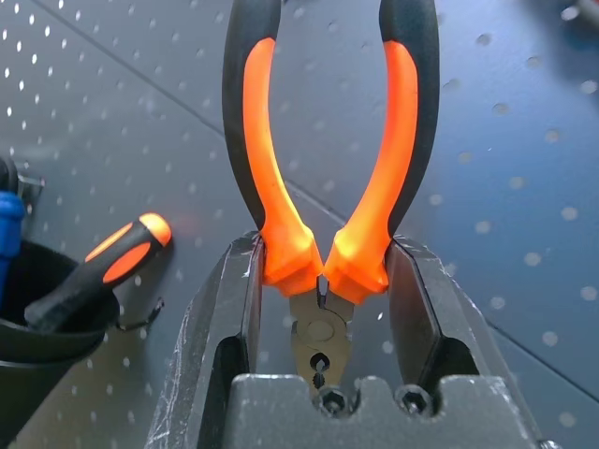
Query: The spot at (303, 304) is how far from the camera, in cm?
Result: 11.5
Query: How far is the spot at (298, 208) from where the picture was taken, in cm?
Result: 20.4
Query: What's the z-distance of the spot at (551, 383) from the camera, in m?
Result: 0.154
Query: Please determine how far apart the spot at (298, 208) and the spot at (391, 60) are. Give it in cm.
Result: 12.3
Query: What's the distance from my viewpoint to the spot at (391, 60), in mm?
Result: 85
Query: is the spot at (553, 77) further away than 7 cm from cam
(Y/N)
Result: Y.
